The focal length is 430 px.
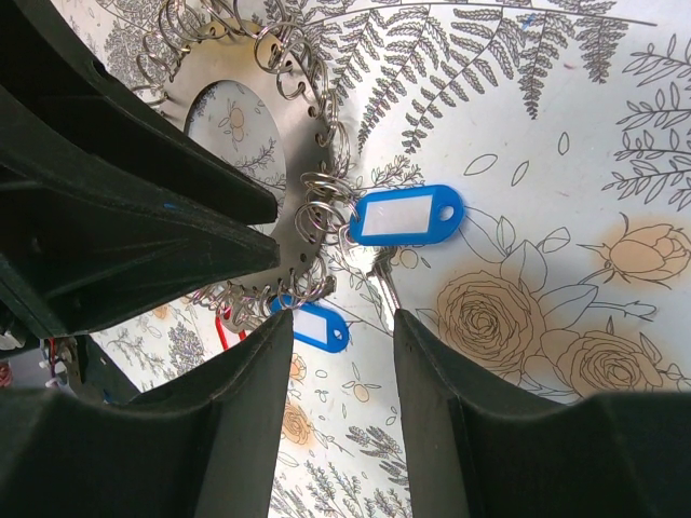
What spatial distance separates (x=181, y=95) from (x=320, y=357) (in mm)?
164

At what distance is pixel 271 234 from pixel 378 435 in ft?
0.37

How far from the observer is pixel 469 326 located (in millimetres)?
161

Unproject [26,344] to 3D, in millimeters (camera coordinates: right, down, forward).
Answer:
(-108, 27, 141)

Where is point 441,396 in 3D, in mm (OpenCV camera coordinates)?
(17, 24, 75)

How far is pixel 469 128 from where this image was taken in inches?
5.60

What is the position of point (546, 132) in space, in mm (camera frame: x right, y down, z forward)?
(61, -40, 128)

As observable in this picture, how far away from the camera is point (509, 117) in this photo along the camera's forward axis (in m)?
0.13

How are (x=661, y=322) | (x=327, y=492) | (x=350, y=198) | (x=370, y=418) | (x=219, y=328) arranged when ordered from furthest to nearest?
(x=219, y=328) → (x=327, y=492) → (x=370, y=418) → (x=350, y=198) → (x=661, y=322)

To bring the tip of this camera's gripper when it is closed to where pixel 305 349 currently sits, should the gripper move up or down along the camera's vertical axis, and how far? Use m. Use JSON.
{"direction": "down", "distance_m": 0.026}

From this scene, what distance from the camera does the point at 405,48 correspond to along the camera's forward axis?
0.15 meters

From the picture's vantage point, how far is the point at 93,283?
15.1 centimetres

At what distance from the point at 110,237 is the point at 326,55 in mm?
108

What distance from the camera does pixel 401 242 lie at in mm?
166

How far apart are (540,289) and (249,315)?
0.527ft

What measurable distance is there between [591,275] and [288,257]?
131 mm

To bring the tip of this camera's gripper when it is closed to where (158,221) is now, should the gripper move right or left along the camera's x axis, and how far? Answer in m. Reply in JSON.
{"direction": "left", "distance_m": 0.060}

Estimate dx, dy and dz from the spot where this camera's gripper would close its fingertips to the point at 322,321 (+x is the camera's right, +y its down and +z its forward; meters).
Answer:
(-0.010, 0.009, 0.060)

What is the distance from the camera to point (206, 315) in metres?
0.28

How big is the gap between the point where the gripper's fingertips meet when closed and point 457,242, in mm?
50

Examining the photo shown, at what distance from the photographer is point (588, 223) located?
0.416 ft

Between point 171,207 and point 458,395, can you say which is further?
point 171,207

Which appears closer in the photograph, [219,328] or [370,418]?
[370,418]

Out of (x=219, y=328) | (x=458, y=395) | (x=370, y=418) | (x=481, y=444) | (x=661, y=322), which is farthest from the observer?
(x=219, y=328)

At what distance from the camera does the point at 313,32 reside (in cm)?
17.2

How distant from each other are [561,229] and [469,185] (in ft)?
0.11

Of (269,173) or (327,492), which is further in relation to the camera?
(327,492)
